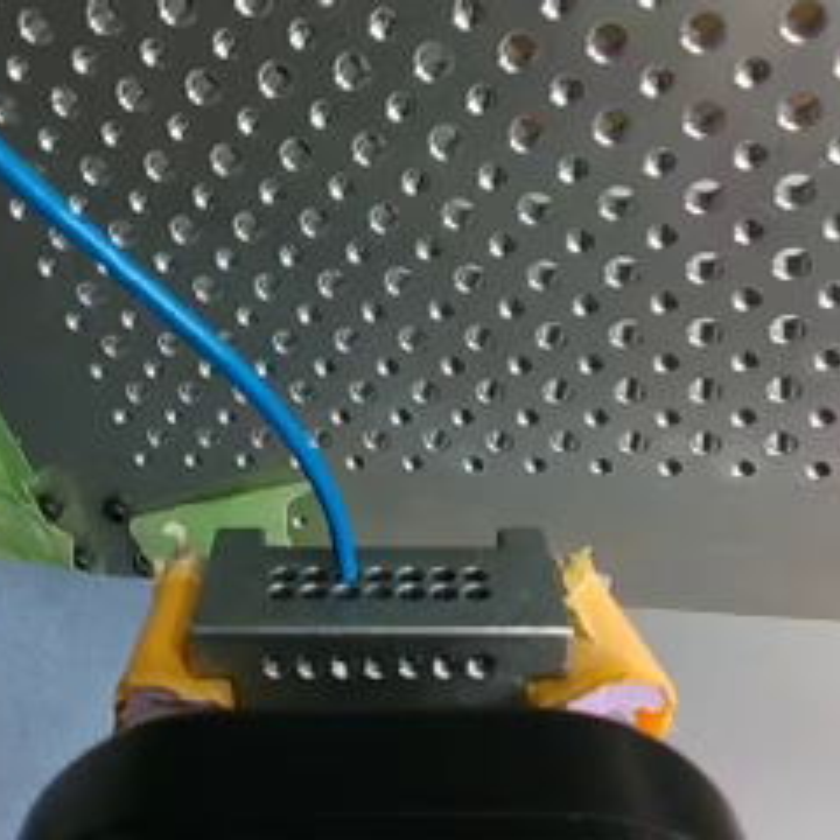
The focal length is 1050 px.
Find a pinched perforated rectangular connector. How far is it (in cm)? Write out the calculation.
Location: (435, 635)
Edges: (194, 617), (568, 617)
Size in the image = 568 - 194 = 374 px
True size ≈ 4.4 cm
Distance from the camera = focal length · true size / size in the image = 1050 · 4.4 / 374 = 12.4 cm
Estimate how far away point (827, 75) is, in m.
0.229
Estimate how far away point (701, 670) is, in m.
0.383
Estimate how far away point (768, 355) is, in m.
0.282
